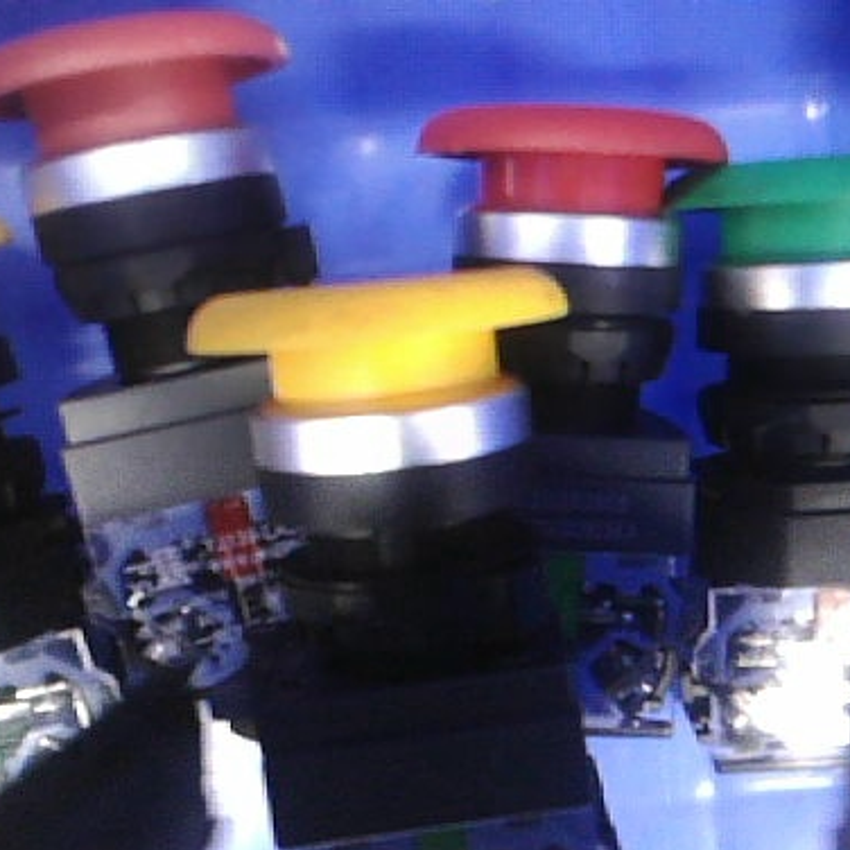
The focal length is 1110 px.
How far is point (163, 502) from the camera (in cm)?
12.1
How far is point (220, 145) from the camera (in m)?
0.120
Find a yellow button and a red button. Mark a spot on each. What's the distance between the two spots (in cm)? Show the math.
Yellow button: at (394, 337), depth ≈ 10.8 cm
Red button: at (129, 77), depth ≈ 11.8 cm
Offset across the image ≈ 4.1 cm
Depth offset = 11.8 - 10.8 = 1.0 cm
Total distance = sqrt(offset across the image^2 + depth offset^2) = sqrt(4.1^2 + 1.0^2) = 4.2 cm
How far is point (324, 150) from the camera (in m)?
0.163
